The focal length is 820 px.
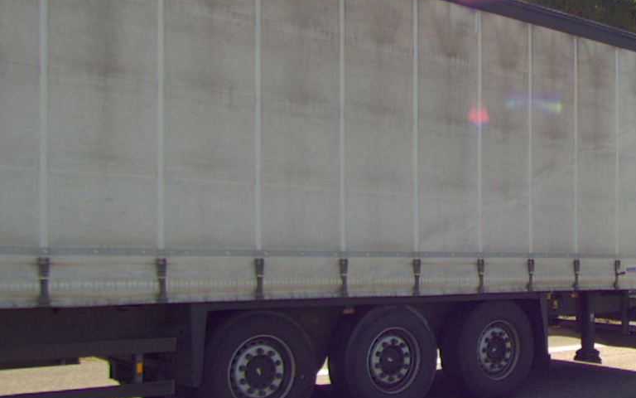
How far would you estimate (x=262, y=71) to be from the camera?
693cm

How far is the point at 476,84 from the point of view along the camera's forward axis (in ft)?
26.4

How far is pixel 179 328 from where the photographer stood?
7.06m

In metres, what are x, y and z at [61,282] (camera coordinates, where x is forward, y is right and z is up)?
(6.09, -1.72, -0.56)

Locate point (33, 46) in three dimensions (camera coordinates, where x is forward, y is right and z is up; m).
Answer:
(6.12, -1.87, 0.97)

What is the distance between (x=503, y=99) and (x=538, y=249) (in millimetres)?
1538

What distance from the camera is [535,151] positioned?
331 inches

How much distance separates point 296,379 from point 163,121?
90.3 inches

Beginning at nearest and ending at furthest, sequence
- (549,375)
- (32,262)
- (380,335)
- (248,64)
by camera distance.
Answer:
1. (32,262)
2. (248,64)
3. (380,335)
4. (549,375)

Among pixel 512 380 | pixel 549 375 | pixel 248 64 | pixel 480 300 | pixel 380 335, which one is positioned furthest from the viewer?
pixel 549 375

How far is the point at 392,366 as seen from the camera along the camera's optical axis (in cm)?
751

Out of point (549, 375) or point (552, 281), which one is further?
point (549, 375)

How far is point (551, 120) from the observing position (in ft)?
28.1

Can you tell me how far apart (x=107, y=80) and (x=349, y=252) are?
236 cm

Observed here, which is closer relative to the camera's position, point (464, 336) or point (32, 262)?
point (32, 262)

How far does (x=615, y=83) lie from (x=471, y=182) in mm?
2508

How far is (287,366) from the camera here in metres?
7.00

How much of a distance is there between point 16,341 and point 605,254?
19.4ft

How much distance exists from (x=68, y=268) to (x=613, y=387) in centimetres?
563

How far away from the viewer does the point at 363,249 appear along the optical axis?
287 inches

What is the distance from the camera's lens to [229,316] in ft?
23.5

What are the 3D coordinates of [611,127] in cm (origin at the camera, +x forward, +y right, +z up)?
(902, 334, 81)

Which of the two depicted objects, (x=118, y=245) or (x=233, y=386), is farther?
(x=233, y=386)
